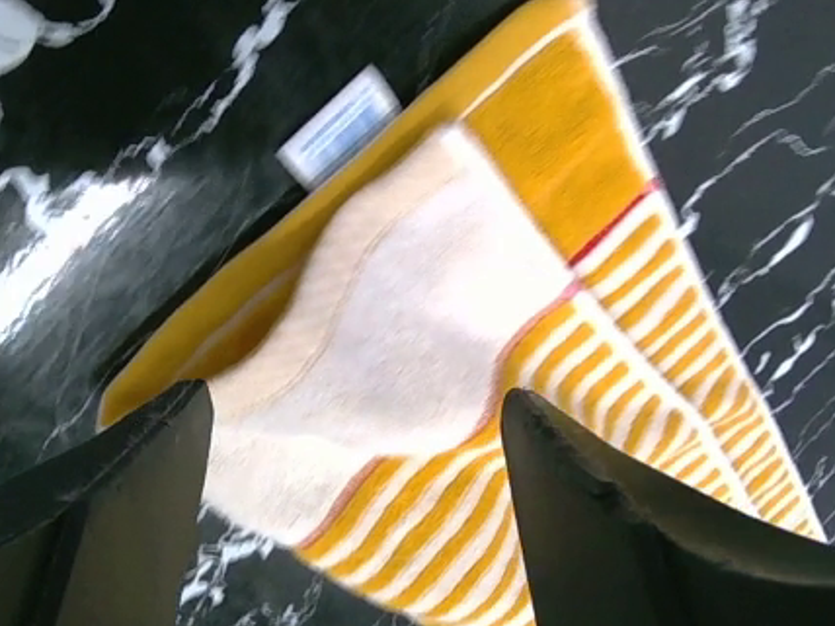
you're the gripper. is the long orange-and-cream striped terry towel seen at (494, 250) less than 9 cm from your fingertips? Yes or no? no
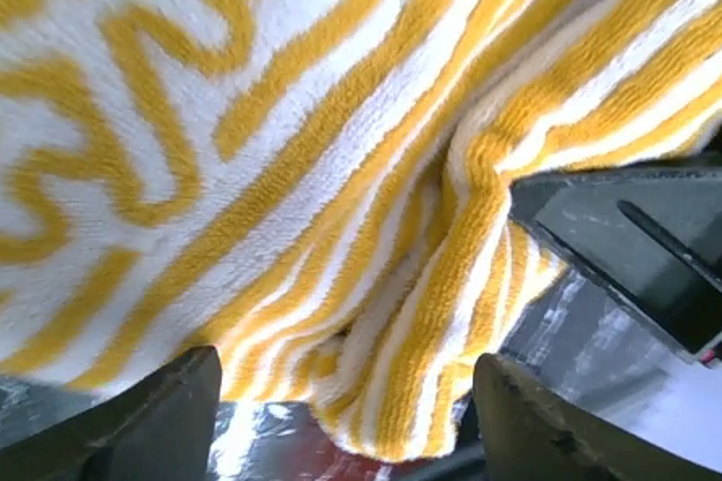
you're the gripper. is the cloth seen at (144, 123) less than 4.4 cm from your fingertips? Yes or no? no
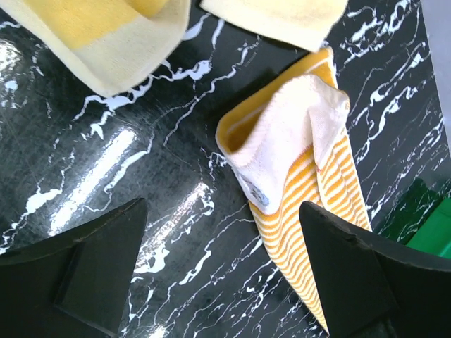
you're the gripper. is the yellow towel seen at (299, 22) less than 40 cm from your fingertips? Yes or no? yes
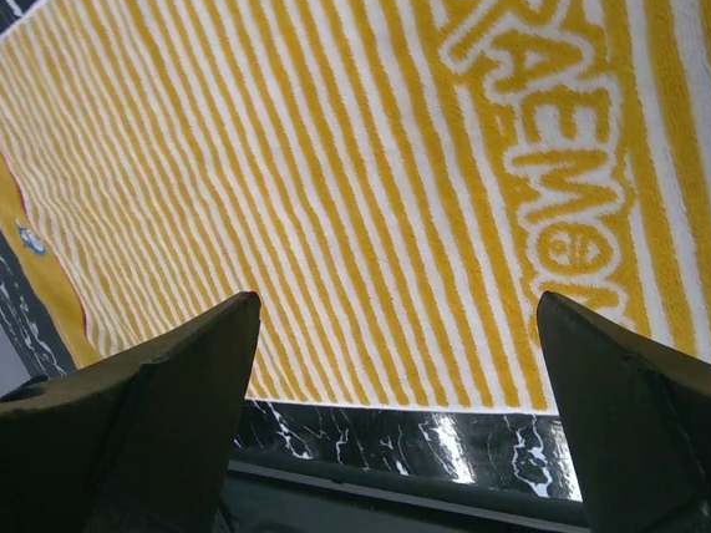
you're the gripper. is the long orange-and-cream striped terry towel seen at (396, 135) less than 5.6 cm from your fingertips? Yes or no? no
